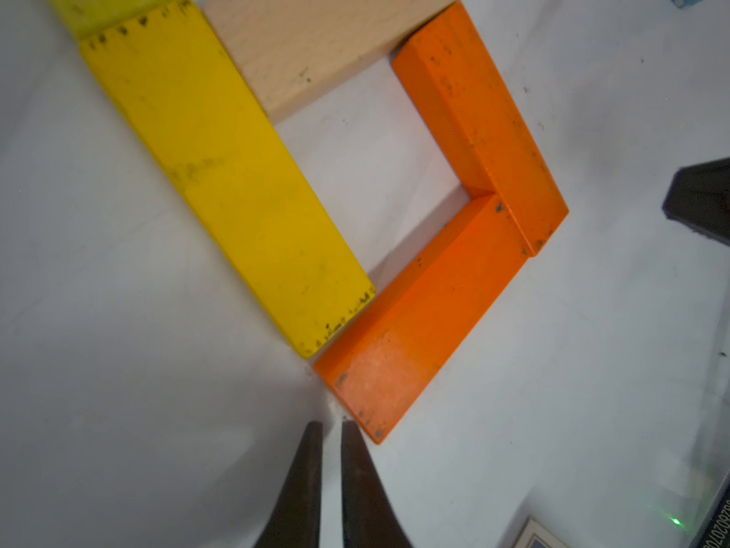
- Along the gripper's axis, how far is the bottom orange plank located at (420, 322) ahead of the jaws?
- Around 0.019 m.
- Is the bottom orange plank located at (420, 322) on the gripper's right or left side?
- Right.
